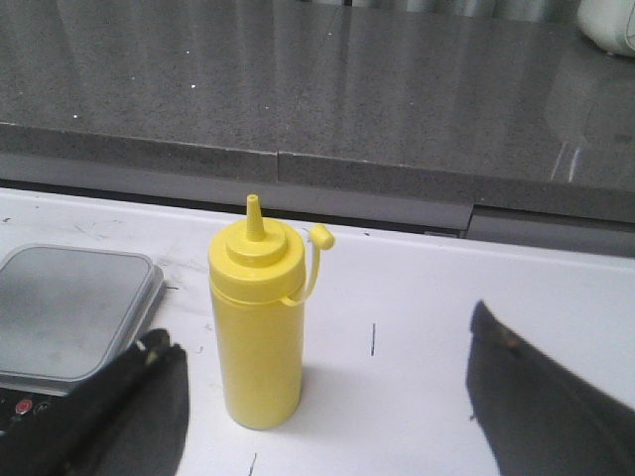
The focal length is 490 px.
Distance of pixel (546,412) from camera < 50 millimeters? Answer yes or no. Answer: no
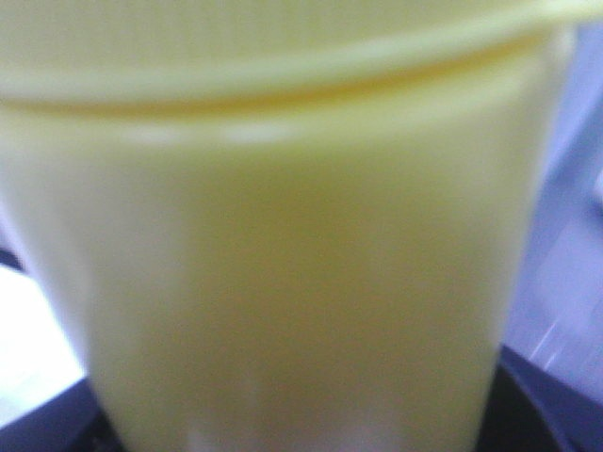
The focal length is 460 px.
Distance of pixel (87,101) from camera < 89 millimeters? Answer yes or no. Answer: no
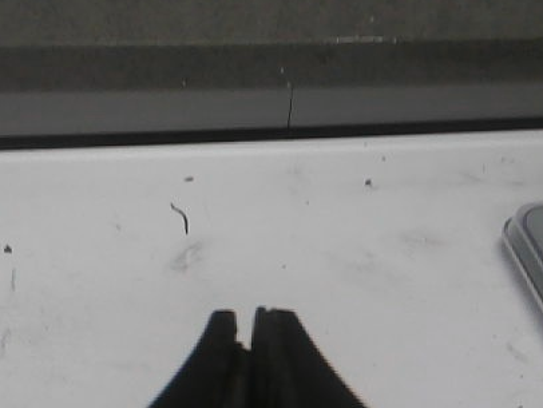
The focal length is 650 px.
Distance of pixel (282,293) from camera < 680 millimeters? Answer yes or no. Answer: yes
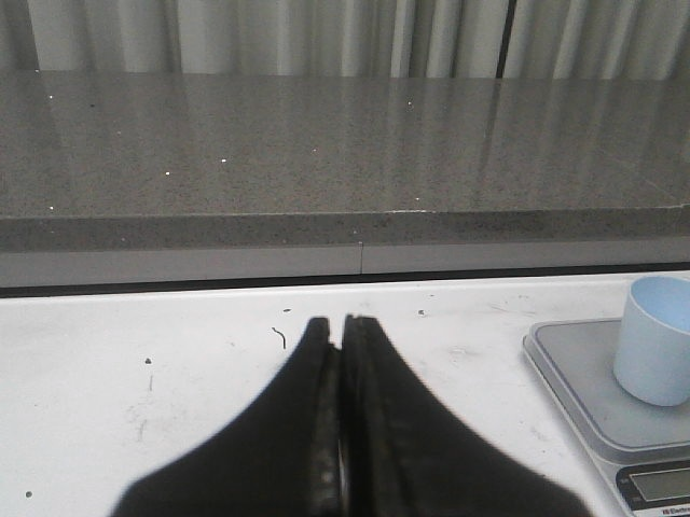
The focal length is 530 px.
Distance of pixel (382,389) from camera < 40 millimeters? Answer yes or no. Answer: no
